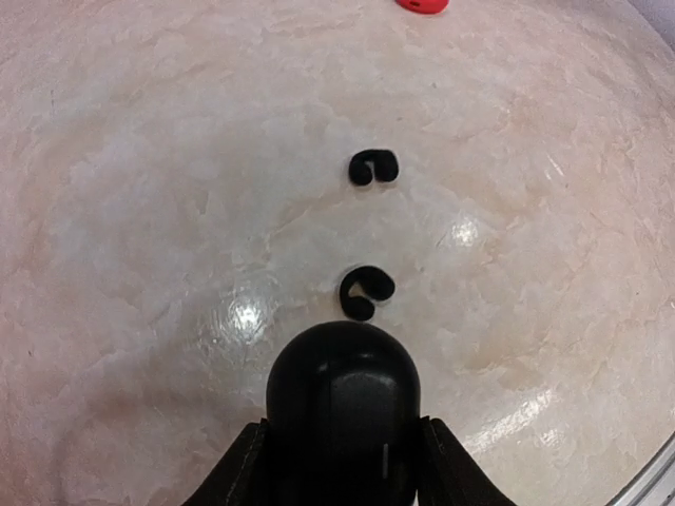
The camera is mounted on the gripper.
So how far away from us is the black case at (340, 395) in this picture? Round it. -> approx. 8 cm
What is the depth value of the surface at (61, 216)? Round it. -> approx. 17 cm
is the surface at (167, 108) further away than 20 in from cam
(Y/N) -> N
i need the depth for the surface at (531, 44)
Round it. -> approx. 27 cm
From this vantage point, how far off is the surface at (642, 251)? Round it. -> approx. 21 cm
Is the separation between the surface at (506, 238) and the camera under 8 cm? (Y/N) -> N
